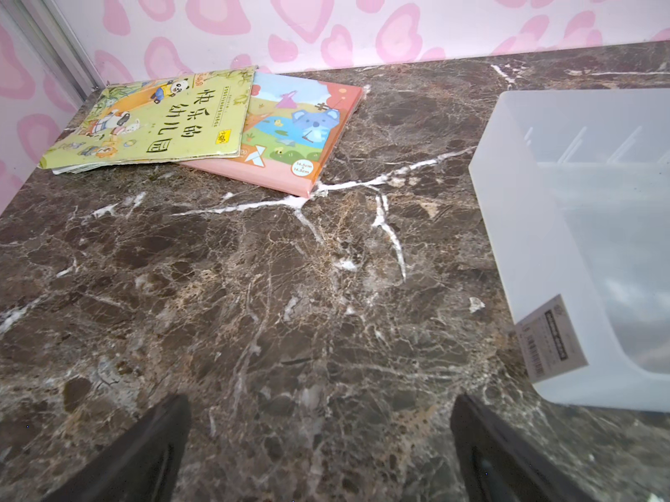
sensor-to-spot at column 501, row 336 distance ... 164 millimeters
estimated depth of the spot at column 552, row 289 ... 134 millimeters
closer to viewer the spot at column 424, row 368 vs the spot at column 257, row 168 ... the spot at column 424, row 368
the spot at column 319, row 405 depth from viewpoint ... 146 millimeters
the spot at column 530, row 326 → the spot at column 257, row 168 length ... 207 millimeters
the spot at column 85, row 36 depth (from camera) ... 315 millimeters
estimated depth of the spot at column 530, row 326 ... 148 millimeters
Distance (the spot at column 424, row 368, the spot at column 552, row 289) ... 70 millimeters
